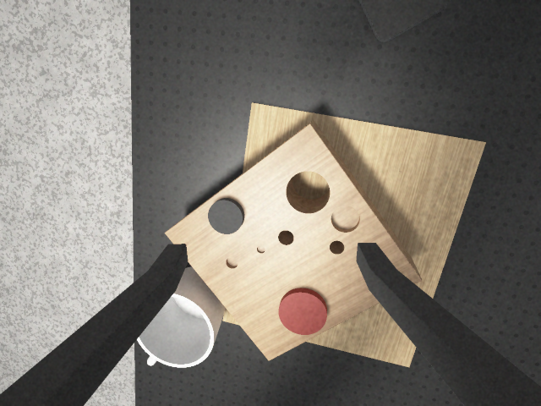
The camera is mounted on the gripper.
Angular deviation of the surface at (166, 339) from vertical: 6°
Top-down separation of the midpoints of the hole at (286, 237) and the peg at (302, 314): 0.082 meters
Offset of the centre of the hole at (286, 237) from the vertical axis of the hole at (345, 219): 0.061 meters
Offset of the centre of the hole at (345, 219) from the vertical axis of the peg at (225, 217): 0.117 meters
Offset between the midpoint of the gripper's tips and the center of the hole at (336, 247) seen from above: 0.081 meters
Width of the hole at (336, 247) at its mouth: 0.014 meters
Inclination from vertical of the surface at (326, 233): 90°
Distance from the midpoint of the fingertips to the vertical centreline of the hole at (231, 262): 0.125 meters
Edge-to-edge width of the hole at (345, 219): 0.027 meters
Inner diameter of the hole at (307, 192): 0.042 meters
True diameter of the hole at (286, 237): 0.016 meters
